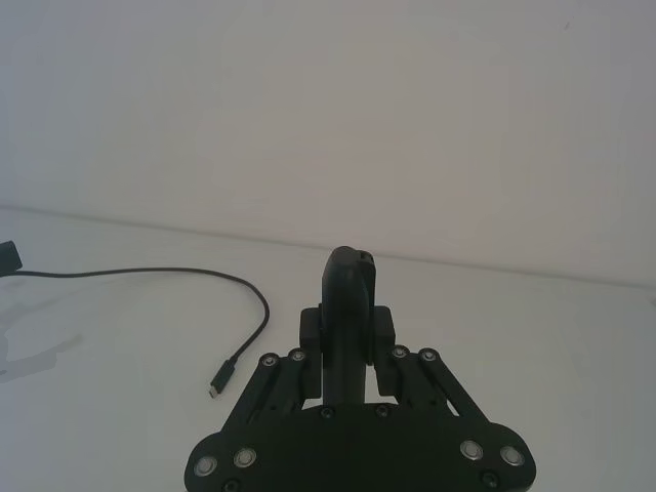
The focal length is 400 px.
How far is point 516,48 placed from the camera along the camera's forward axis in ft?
1.44

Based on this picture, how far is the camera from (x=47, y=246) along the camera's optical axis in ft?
1.90

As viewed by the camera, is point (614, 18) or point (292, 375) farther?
point (614, 18)

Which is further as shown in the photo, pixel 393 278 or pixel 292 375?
pixel 393 278

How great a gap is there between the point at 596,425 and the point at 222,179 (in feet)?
1.73

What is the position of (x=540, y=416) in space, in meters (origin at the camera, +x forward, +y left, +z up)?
(0.303, -0.160, -0.130)

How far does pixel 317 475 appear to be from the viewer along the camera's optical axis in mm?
95

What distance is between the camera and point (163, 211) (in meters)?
0.66

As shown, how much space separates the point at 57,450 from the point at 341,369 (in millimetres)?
242

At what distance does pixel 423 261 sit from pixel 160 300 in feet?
1.07

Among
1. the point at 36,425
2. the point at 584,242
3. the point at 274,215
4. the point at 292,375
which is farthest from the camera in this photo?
the point at 274,215

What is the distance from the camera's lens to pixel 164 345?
368 millimetres

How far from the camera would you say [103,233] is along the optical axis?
24.65 inches

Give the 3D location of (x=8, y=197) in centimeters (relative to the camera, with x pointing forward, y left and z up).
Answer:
(73.3, 59.1, 9.0)

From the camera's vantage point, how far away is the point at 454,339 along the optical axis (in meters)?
0.37

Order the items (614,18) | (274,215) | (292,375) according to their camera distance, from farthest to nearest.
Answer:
(274,215), (614,18), (292,375)

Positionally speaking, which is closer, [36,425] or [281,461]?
[281,461]

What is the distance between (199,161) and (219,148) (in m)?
0.04

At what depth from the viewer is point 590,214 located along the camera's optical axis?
0.49 meters

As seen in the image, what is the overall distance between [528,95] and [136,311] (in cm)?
49.2

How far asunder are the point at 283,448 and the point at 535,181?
490mm

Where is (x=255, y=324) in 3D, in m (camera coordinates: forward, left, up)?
(0.398, 0.073, -0.077)

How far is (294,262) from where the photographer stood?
1.731 feet
